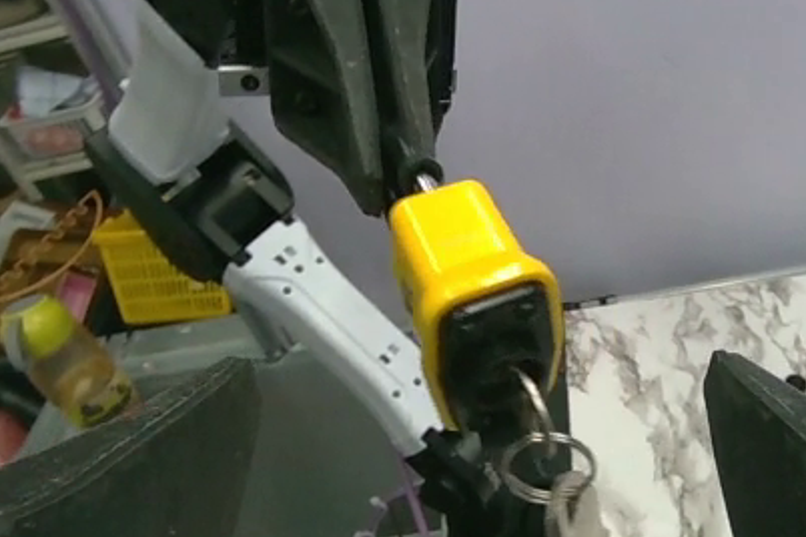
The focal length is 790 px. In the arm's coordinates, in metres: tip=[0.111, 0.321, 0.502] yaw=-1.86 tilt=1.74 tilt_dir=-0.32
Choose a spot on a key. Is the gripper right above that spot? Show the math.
Key: at (574, 513)
Spot straight below the gripper: (507, 446)
Offset right in the image ≈ 0.011 m
Offset up in the image ≈ -0.004 m
Image right, in the arm's axes = (cos(yaw), sin(yaw)) = (cos(-1.86), sin(-1.86)) = (-0.285, -0.958)
Image up, in the arm's axes = (-sin(yaw), cos(yaw)) = (0.958, -0.285)
Move = offset right * image right + offset up * image up = 0.011 * (-0.285, -0.958) + (-0.004) * (0.958, -0.285) = (-0.007, -0.009) m
Target = tip + move = (0.111, 0.321) + (-0.007, -0.009) = (0.104, 0.312) m
Length of the move = sqrt((-0.007)^2 + (-0.009)^2) = 0.011 m
Lined up (within 0.02 m)? 0.011 < 0.02, so yes
